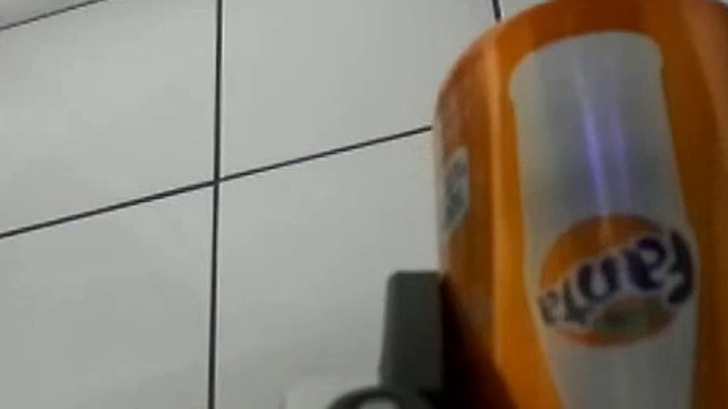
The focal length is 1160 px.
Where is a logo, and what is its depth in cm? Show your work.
Pixel: (619, 277)
Edge pixels: (539, 280), (697, 280)
Size in pixels = 697 - 539 = 158 px
Physical size ~ 1.9 cm
Depth = focal length * physical size / size in pixels = 1160 * 1.9 / 158 = 13.9 cm
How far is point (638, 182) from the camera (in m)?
0.145
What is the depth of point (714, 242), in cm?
14.0
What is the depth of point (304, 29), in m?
0.824
